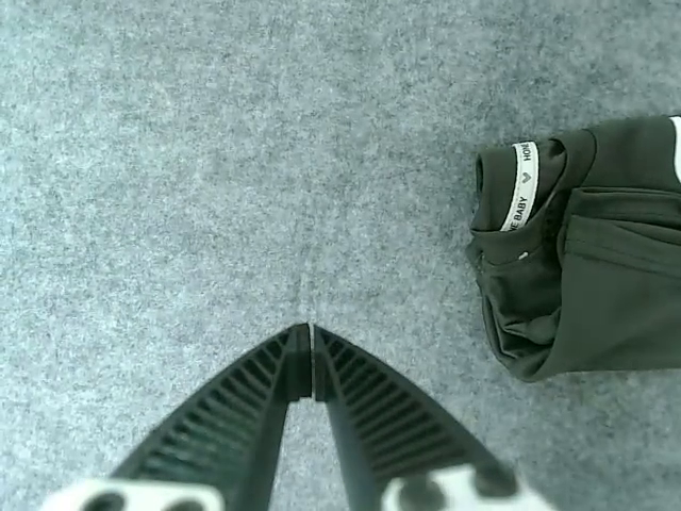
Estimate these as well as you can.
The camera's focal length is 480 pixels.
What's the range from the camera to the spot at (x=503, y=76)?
approx. 26 cm

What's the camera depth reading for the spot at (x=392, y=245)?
approx. 27 cm

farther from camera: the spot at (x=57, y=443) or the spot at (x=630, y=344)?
the spot at (x=57, y=443)

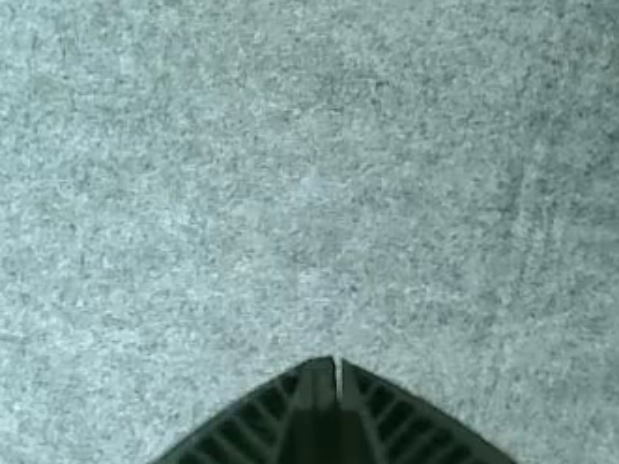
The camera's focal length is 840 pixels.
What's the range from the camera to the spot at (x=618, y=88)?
approx. 26 cm

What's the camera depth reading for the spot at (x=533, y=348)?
approx. 26 cm

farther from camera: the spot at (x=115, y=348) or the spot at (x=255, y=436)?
the spot at (x=115, y=348)

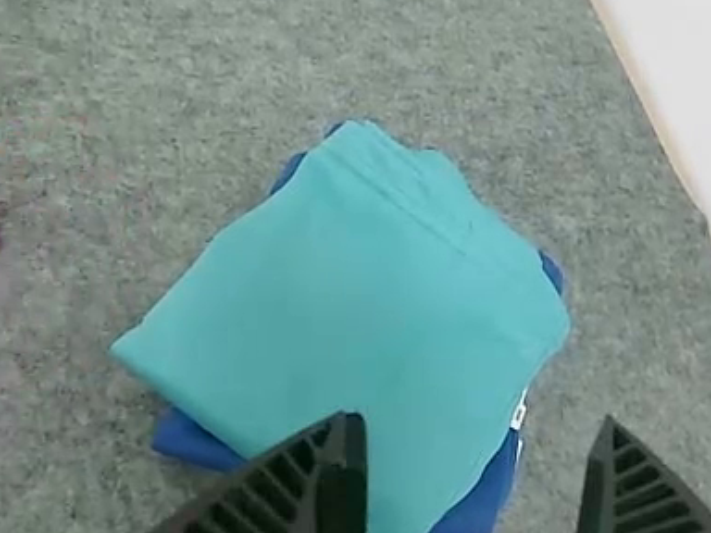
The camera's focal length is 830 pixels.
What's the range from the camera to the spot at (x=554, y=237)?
approx. 48 cm

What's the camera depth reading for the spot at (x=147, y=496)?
approx. 34 cm

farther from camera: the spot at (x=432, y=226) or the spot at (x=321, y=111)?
the spot at (x=321, y=111)

